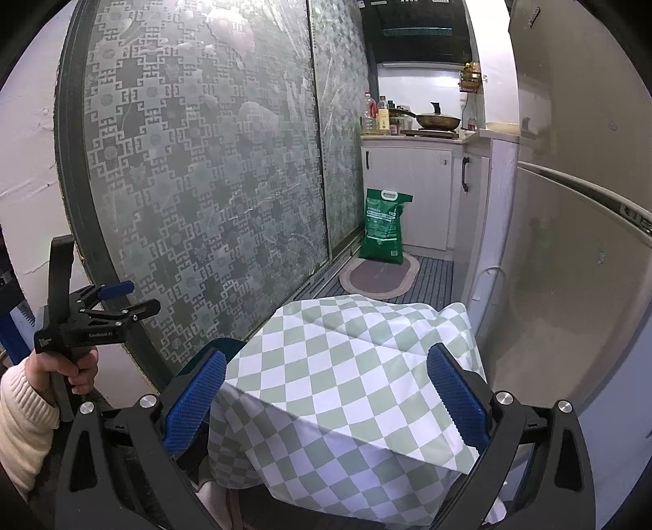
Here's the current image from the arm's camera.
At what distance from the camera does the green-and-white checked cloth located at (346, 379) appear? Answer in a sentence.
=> It's about 27.4 cm away.
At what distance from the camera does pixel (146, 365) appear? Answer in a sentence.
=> It's about 44.3 cm away.
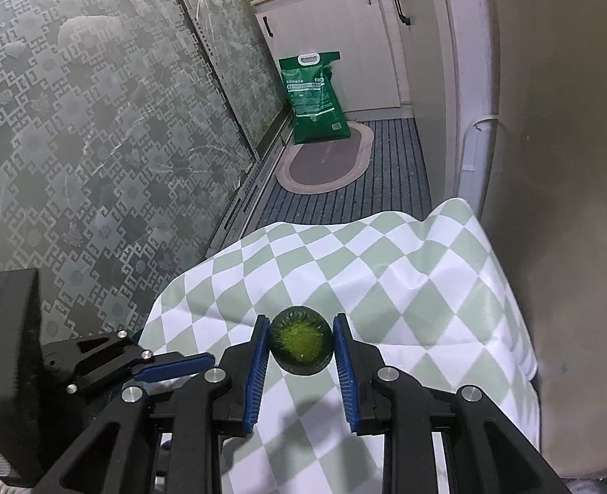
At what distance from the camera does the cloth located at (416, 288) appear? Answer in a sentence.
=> It's about 16.8 cm away.
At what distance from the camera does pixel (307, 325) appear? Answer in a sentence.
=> It's about 10.7 cm away.
